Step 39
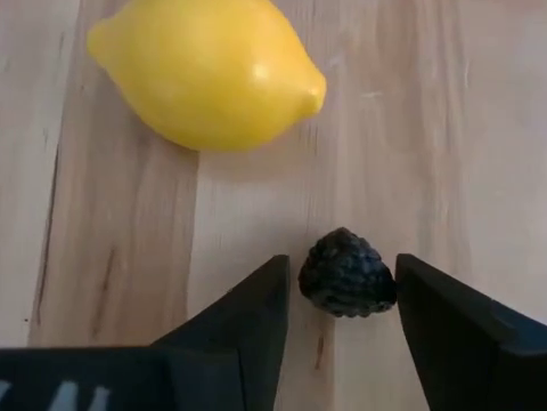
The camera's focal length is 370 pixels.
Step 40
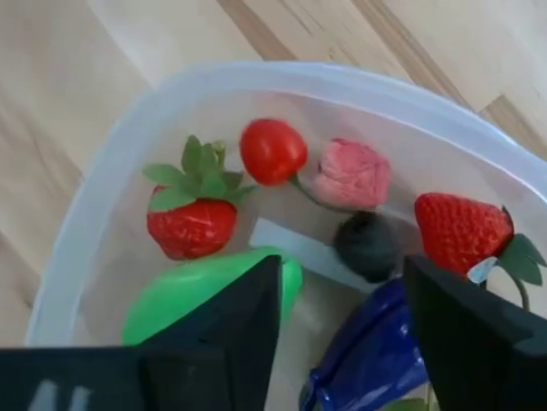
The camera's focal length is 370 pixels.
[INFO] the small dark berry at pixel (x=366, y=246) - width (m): 0.03
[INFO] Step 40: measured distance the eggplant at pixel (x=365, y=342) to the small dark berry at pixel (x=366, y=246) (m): 0.03
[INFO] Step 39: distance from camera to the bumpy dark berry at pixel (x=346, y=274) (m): 0.10
